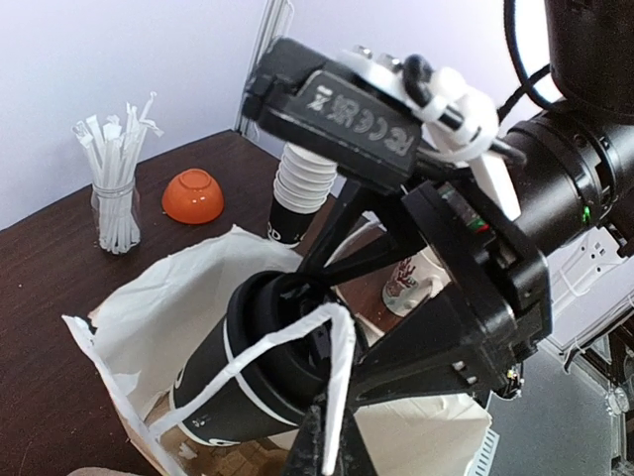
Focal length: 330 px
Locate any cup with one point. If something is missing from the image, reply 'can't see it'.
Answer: (248,371)
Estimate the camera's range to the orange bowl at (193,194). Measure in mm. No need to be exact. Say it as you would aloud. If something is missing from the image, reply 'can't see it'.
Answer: five hundred thirty-three millimetres
